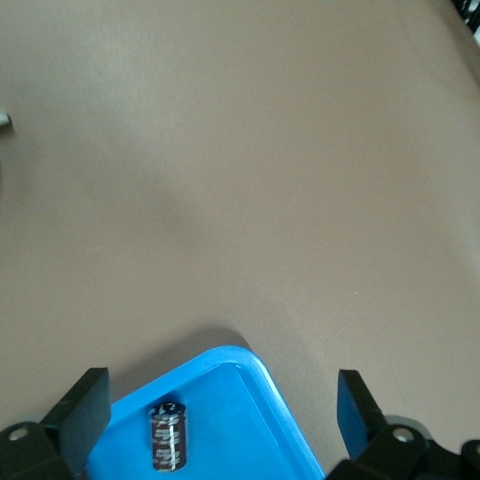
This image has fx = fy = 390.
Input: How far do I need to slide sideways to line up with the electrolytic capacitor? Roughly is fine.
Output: Left: 2 inches.
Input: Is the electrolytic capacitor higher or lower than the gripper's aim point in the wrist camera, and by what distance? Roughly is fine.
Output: Down: 4 inches.
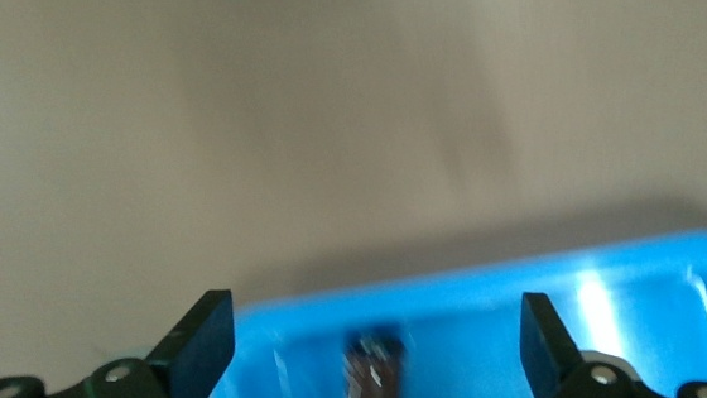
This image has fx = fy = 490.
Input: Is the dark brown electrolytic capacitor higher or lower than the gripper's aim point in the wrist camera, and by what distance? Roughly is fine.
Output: Down: 2 inches.
